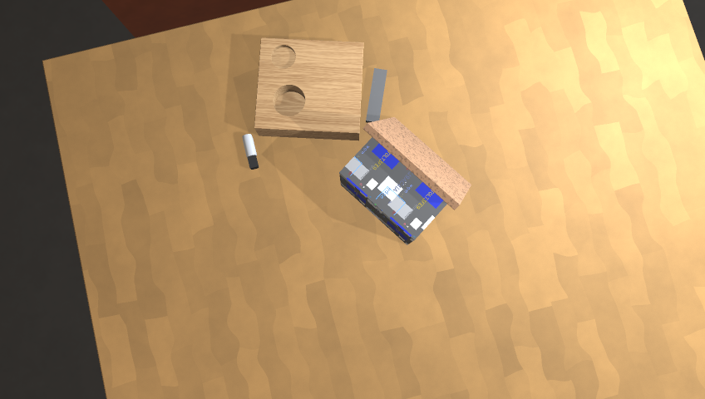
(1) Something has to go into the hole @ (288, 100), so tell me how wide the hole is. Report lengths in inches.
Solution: 2
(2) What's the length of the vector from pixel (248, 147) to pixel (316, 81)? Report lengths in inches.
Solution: 5
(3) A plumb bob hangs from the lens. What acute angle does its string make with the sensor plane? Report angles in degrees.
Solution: 82
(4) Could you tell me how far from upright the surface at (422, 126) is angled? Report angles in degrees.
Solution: 90
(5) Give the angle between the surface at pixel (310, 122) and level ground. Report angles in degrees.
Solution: 0
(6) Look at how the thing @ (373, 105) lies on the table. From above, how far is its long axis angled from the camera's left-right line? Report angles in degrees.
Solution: 81
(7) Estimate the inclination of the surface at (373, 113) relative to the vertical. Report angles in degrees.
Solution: 90
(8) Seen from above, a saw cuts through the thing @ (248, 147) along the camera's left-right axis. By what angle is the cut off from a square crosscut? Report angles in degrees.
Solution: 15
